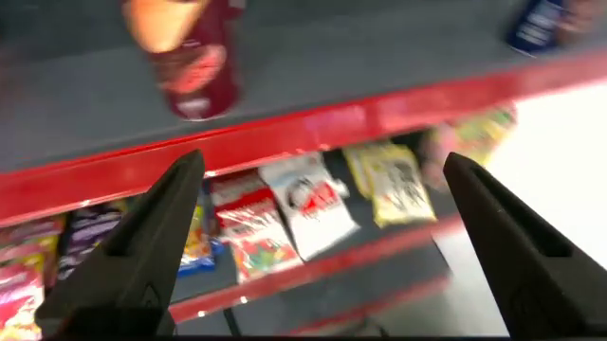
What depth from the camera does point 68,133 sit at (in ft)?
0.82

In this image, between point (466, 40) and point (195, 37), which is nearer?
point (195, 37)

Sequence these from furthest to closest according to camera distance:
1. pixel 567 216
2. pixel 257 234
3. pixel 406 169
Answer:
1. pixel 567 216
2. pixel 406 169
3. pixel 257 234

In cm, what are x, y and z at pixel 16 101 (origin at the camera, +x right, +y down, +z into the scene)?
(-25.5, -7.0, 27.5)

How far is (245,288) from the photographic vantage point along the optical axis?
0.59 meters

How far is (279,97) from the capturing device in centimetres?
27.3

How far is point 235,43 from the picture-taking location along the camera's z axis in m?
0.33

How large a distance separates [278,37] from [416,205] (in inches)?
19.38

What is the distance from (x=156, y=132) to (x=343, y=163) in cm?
54.7

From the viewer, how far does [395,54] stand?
1.036 ft

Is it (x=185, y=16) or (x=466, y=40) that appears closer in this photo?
(x=185, y=16)

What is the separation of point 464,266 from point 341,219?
0.74m

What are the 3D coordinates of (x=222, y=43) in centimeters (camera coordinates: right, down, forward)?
(-5.4, -9.4, 21.1)

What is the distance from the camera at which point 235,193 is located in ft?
2.18

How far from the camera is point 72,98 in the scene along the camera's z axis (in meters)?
0.28

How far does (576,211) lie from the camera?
4.392ft

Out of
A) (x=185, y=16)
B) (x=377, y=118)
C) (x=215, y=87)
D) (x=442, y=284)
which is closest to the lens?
(x=185, y=16)

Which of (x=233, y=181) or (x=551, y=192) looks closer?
(x=233, y=181)

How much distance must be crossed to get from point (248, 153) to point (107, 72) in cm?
17.0

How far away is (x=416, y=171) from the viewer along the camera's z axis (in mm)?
722

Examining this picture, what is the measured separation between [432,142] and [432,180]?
0.342ft

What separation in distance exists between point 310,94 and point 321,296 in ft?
2.63

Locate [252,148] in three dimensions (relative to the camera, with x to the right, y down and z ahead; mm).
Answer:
(-41, -27, 265)
